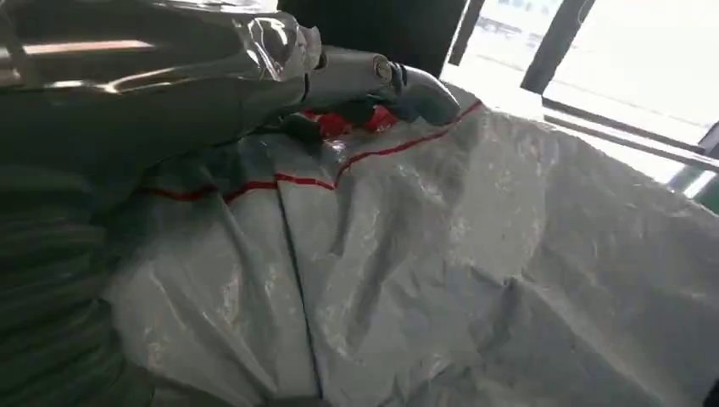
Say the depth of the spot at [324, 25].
Approximately 11.3 inches.
